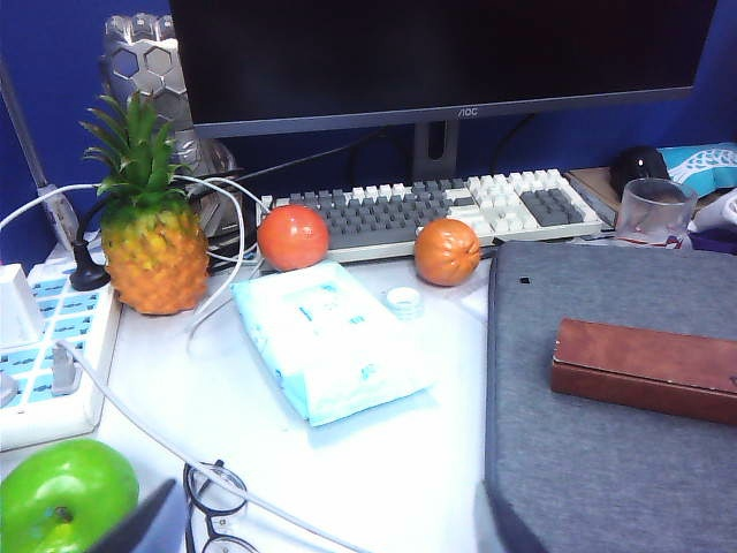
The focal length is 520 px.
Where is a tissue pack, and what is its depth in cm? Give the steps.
Position in the image: (327, 339)
Opposite edges: (262, 360), (393, 315)
Size in pixels = sqrt((393 - 262)^2 + (360 - 315)^2) = 139 px
Real size: about 12.6 cm
Depth = focal length * real size / size in pixels = 520 * 12.6 / 139 = 47.1 cm
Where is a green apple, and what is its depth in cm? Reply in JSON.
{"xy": [62, 497], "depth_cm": 31.1}
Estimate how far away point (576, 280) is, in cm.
55.3
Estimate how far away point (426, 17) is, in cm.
54.7
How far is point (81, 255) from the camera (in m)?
0.553
